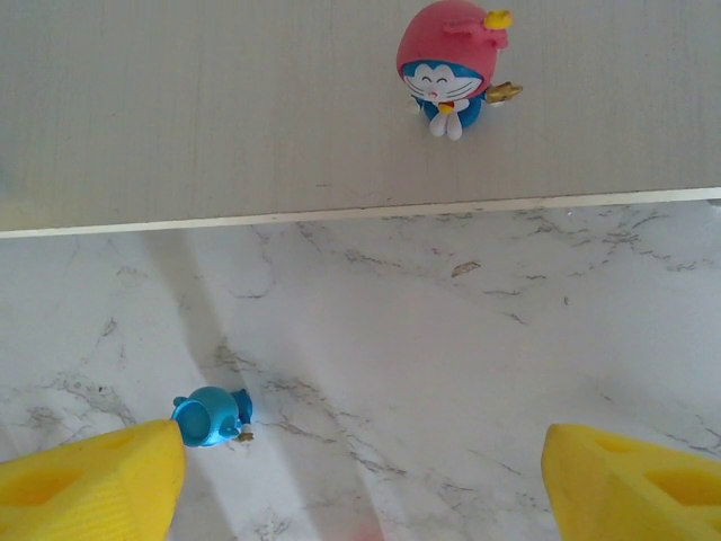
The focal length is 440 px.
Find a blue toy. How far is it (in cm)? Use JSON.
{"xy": [211, 416], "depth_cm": 20.7}
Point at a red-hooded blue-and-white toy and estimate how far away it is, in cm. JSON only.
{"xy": [453, 67], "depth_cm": 12.4}
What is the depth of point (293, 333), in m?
0.244
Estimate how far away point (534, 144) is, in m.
0.153
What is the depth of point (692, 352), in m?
0.189
